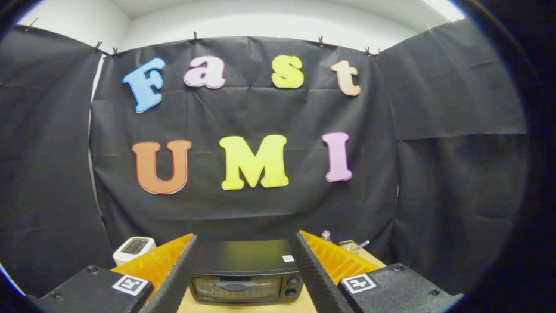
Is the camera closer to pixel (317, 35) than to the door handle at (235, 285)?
No
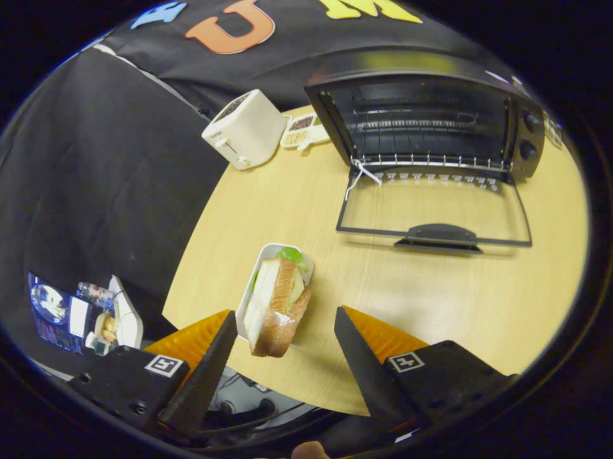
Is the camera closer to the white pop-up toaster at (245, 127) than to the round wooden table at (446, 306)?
No
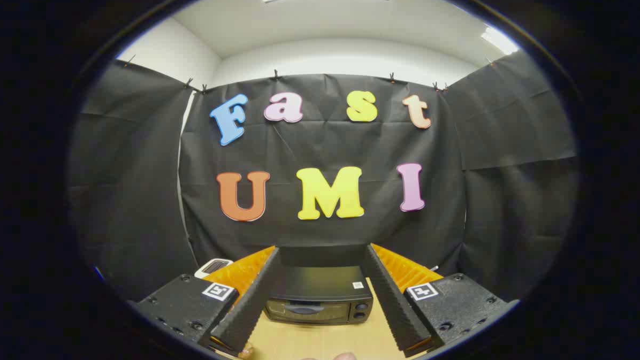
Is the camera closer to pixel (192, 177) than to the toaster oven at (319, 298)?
No
